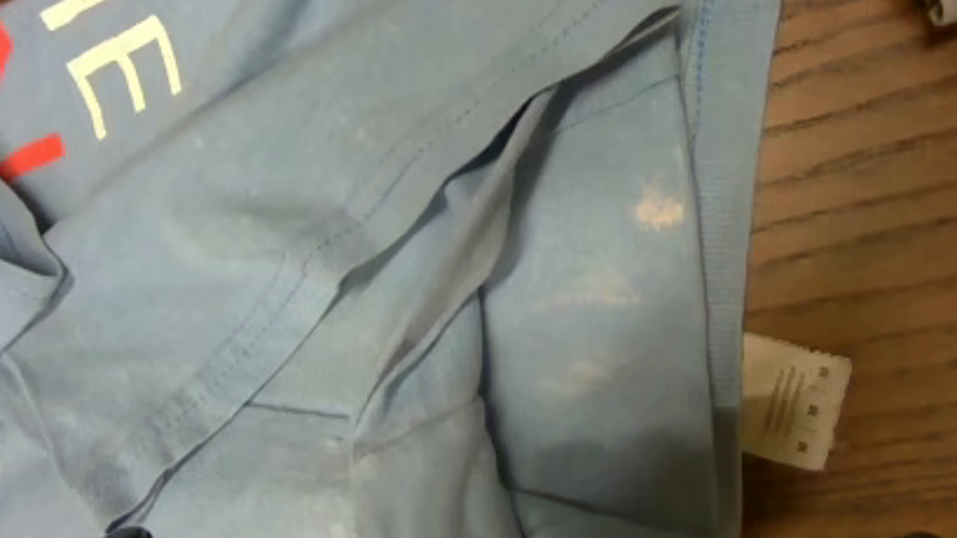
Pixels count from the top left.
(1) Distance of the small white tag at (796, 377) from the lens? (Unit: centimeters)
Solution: About 17 centimeters.
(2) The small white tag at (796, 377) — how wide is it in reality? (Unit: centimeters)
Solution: Best guess: 2 centimeters.
